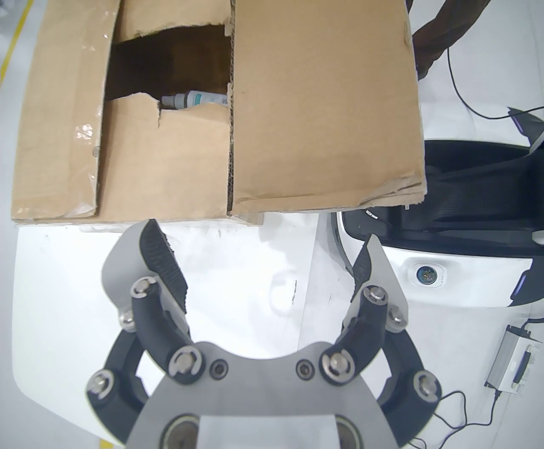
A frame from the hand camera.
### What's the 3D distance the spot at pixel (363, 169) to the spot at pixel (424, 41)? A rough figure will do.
Around 96 centimetres.

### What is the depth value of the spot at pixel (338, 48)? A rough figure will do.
Around 11 centimetres.

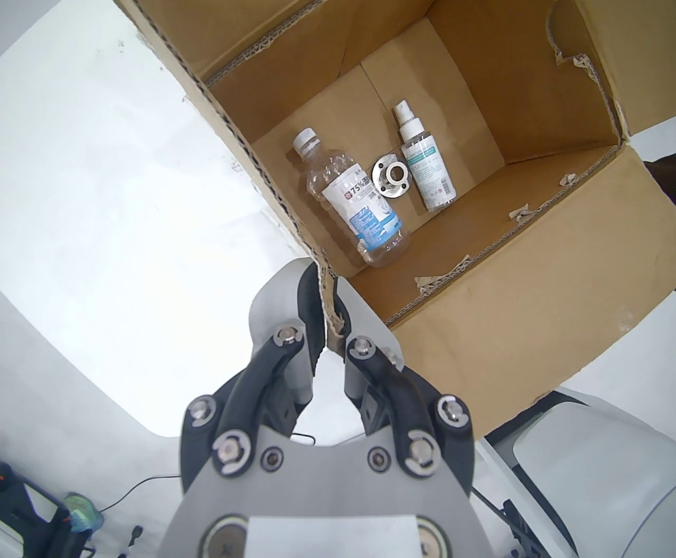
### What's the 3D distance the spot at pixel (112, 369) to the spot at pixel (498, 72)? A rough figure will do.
Around 69 centimetres.

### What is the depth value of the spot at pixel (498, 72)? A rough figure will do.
Around 27 centimetres.

